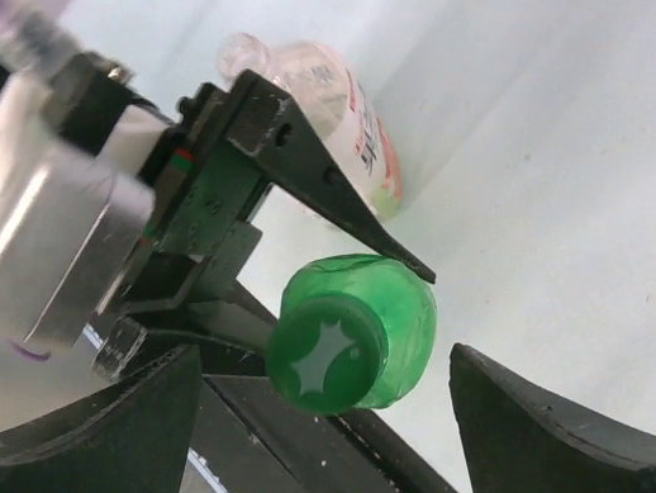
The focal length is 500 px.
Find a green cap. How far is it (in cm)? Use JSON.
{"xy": [326, 352], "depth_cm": 12.4}
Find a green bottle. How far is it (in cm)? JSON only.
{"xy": [351, 345], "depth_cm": 12.4}
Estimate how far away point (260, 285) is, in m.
0.486
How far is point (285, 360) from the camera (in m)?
0.125
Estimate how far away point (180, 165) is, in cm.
15.0
